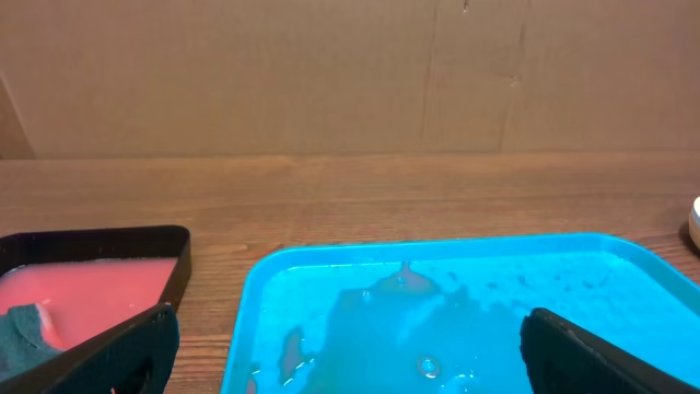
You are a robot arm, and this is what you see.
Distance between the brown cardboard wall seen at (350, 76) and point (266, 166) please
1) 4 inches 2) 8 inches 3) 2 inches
2
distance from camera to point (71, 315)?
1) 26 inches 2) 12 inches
2
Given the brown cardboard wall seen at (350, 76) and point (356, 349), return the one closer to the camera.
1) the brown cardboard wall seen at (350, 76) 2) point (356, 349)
2
